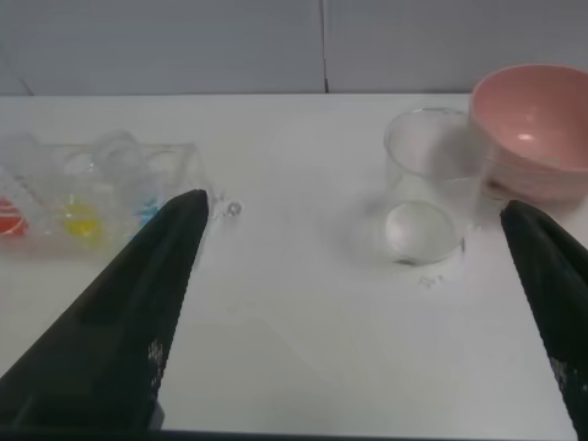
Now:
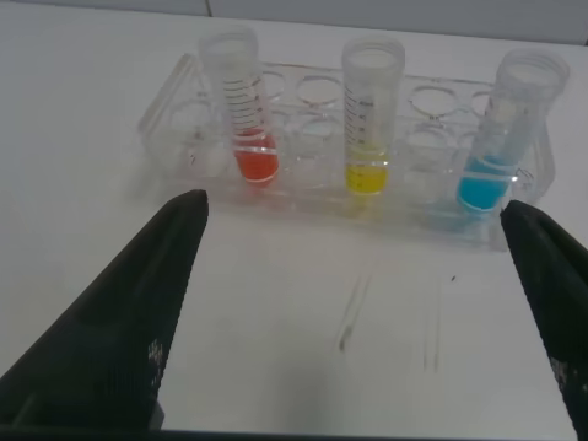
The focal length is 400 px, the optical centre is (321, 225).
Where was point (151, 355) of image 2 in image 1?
on the gripper
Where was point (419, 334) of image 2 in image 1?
hidden
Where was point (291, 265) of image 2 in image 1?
[32, 296]
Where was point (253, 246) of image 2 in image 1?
[8, 284]
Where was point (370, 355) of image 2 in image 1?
hidden
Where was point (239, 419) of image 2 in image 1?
out of view
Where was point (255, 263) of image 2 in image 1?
[5, 297]
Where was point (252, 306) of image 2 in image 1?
out of view
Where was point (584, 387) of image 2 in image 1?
on the gripper
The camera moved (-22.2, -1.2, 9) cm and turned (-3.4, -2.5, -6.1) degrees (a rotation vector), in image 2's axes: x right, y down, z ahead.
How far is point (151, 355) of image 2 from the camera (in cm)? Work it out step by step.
Same point in image 1: it moves with the camera, so can't triangulate
Estimated depth ≈ 8.5 cm
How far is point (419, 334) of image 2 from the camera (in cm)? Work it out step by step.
Same point in image 1: hidden, so can't triangulate
Estimated depth ≈ 23.8 cm
